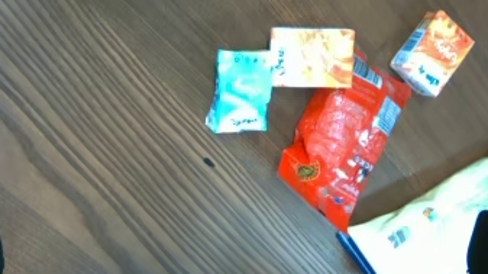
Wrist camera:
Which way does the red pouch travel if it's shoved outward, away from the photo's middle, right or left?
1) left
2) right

2

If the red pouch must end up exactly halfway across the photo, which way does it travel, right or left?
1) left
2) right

1

